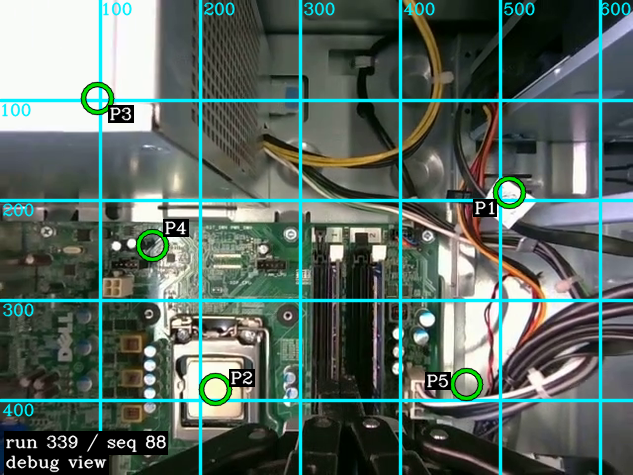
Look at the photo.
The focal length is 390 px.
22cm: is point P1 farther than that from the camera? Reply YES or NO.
NO

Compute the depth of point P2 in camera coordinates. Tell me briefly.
20.3cm, roughly.

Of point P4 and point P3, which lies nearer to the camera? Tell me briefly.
Point P3 is closer to the camera.

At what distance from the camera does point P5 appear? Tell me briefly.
Maybe 21.6cm.

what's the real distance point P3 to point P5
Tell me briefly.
Approximately 21.8cm.

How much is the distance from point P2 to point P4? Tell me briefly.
About 8.3cm.

